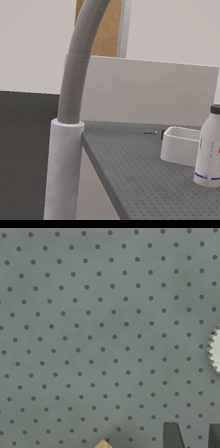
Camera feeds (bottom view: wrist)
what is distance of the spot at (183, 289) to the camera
0.201 meters
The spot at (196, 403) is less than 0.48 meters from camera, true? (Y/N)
Y
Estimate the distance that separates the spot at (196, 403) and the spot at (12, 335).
0.160 meters
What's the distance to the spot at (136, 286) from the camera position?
0.204 meters
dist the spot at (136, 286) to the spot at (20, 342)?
0.103 meters
